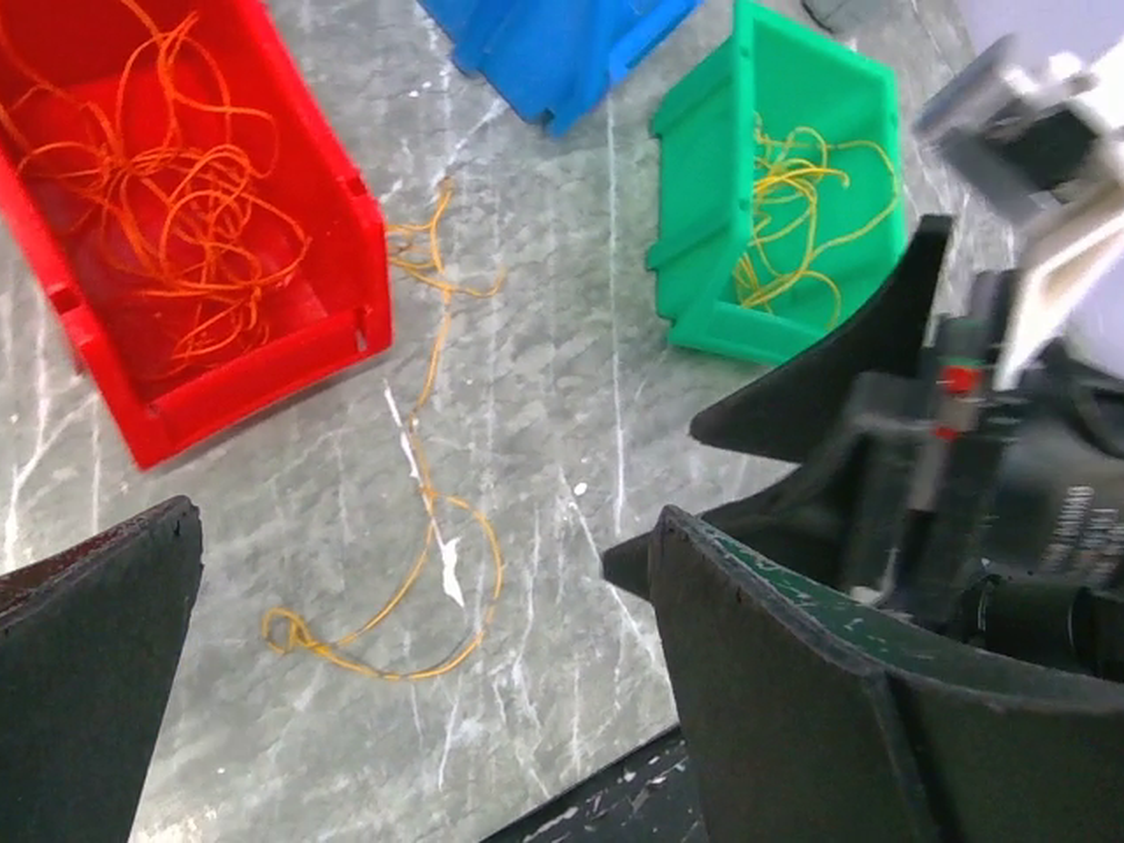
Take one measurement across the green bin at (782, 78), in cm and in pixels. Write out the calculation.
True size ~ 13.2 cm
Edges: (661, 179), (901, 185)
Apparent size = sqrt((901 - 661)**2 + (185 - 179)**2) = 240 px
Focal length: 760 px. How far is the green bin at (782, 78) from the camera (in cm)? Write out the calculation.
Distance = focal length * true size / apparent size = 760 * 13.2 / 240 = 41.8 cm
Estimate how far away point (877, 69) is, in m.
0.435
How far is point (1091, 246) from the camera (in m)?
0.168
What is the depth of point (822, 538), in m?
0.193
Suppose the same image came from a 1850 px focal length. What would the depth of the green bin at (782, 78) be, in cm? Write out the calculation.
Distance = focal length * true size / apparent size = 1850 * 13.2 / 240 = 101.8 cm
